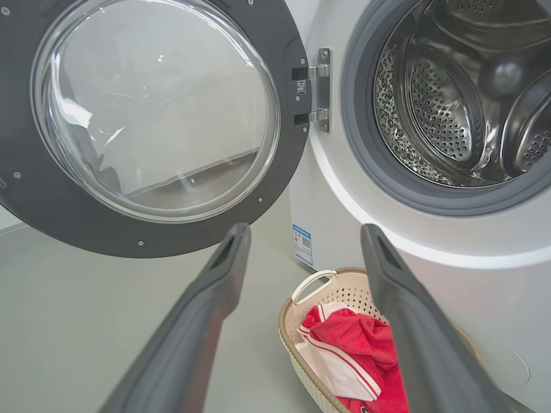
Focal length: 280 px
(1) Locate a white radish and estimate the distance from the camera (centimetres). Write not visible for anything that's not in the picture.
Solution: not visible
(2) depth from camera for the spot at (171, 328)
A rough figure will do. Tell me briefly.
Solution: Seen from the camera, the spot at (171, 328) lies at a depth of 7 centimetres.
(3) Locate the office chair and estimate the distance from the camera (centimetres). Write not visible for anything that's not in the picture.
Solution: not visible
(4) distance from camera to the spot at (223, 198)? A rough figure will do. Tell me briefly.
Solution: In camera coordinates, the spot at (223, 198) has a depth of 46 centimetres.
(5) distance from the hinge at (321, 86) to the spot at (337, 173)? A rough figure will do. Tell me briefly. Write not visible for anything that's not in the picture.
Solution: As the crow flies, the hinge at (321, 86) to the spot at (337, 173) is 16 centimetres.
